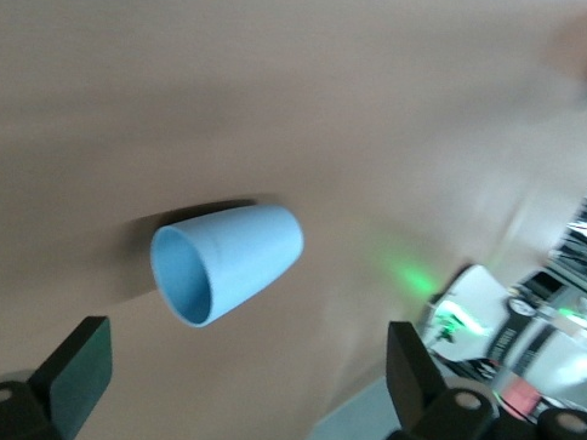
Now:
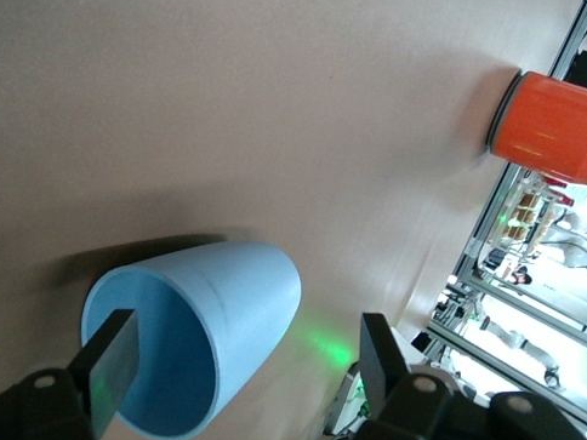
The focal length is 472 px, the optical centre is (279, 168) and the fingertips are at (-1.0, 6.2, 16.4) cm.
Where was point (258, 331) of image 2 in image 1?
[255, 267]
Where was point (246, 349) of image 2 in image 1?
[240, 279]
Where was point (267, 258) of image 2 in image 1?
[270, 220]
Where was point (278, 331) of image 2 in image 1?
[275, 270]
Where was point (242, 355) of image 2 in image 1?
[236, 282]
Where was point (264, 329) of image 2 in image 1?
[261, 265]
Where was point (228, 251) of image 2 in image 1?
[240, 215]
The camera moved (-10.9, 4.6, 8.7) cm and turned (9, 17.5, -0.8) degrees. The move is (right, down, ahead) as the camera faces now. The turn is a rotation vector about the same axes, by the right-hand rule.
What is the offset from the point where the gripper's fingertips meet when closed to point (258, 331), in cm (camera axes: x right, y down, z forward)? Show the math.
In image 1: (255, 267)
Lens distortion: small
With the camera's turn undone = (255, 267) rotated by (-9, -17.5, 0.8) degrees = (96, 357)
Shift in x = 96 − 258 = -162 px
Pixels from centre = 96 − 279 = -183 px
Depth = (focal length × move right − pixels from centre × move ahead) / shift = (472 × (-10.9) − (-183) × 8.7) / (-162) = (-5144.8 − (-1592.1)) / (-162) = -3552.7 / (-162) = 21.9 cm
Right of the camera = (x − centre x) × depth / focal length = (258 − 279) × 21.9 / 472 = -1.0 cm
Down from the camera = (y − centre y) × depth / focal length = (331 − 168) × 21.9 / 472 = 7.6 cm
Offset = (right, down, depth) − fingertips = (-1.0, 7.6, 21.9) − (-1.0, 6.2, 16.4) = (0.0, 1.4, 5.5) cm
Would closing now pinch that exact spot? no
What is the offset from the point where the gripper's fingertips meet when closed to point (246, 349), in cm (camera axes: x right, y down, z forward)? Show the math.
In image 1: (240, 279)
Lens distortion: small
With the camera's turn undone = (240, 279) rotated by (-9, -17.5, 0.8) degrees = (77, 372)
Shift in x = 77 − 246 = -169 px
Pixels from centre = 77 − 279 = -202 px
Depth = (focal length × move right − pixels from centre × move ahead) / shift = (472 × (-10.9) − (-202) × 8.7) / (-169) = (-5144.8 − (-1757.4)) / (-169) = -3387.4 / (-169) = 20.0 cm
Right of the camera = (x − centre x) × depth / focal length = (246 − 279) × 20.0 / 472 = -1.4 cm
Down from the camera = (y − centre y) × depth / focal length = (349 − 168) × 20.0 / 472 = 7.7 cm
Offset = (right, down, depth) − fingertips = (-1.4, 7.7, 20.0) − (-1.0, 6.2, 16.4) = (-0.4, 1.5, 3.6) cm
Would closing now pinch that exact spot? no
